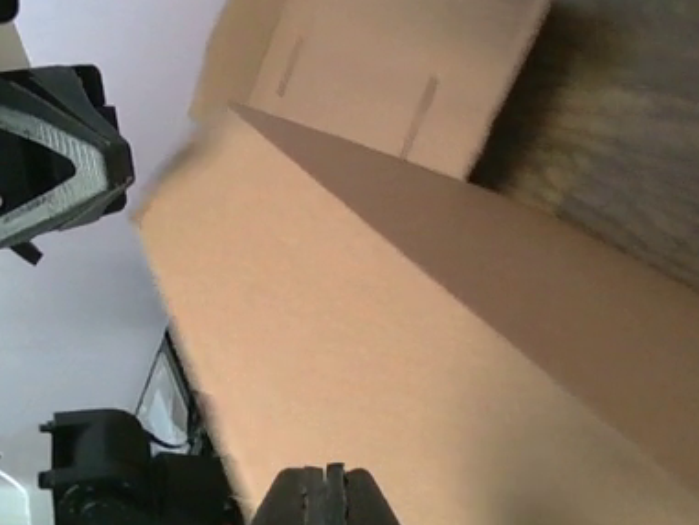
Straight-line distance, the point at (x=567, y=100) to the point at (x=22, y=180)? In millimetres, please.
265 mm.

For the point at (x=50, y=217) and the point at (x=567, y=100), which is farther from the camera?
The point at (x=567, y=100).

With the point at (x=182, y=457) as zero, what's the depth of the point at (x=155, y=379)? In millimetres, please.
270 mm.

Say the depth of the point at (x=674, y=243). In millimetres, please.
301 mm.

What's the depth to the point at (x=22, y=180)? In millimetres, please.
272 mm.

What is the distance between the camera and the point at (x=332, y=4)? In millimetres, please.
646 mm.

What is the true 3D distance from the point at (x=332, y=4) to the point at (x=50, y=217)? In millimetres, please.
456 mm.

